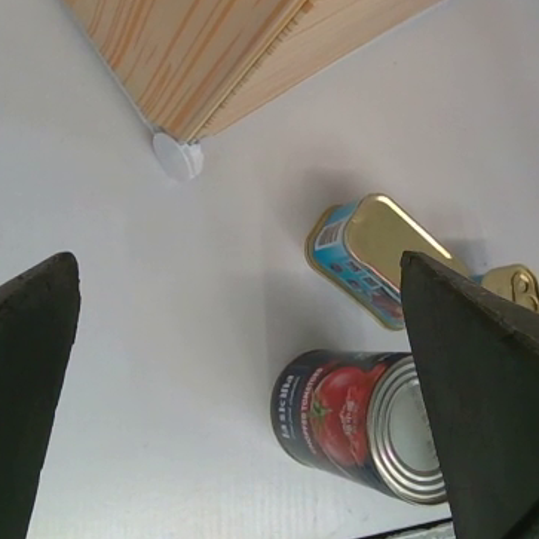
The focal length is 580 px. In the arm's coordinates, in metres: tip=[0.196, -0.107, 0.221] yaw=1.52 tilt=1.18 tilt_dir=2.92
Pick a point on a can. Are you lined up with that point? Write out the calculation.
Can: at (349, 413)
Going straight down, the gripper lands at: (105, 319)
Error right in the image ≈ 0.110 m
Error up in the image ≈ -0.050 m
Image right, in the arm's axes = (cos(yaw), sin(yaw)) = (cos(1.52), sin(1.52)) = (0.051, 0.999)
Image up, in the arm's axes = (-sin(yaw), cos(yaw)) = (-0.999, 0.051)
Move = error right × image right + error up × image up = 0.110 × (0.051, 0.999) + (-0.050) × (-0.999, 0.051) = (0.056, 0.107) m
Target = tip + move = (0.196, -0.107) + (0.056, 0.107) = (0.252, 0.000) m
Length of the move = √(0.056² + 0.107²) = 0.121 m
Lined up (within 0.02 m)? 0.121 ≥ 0.02, so no
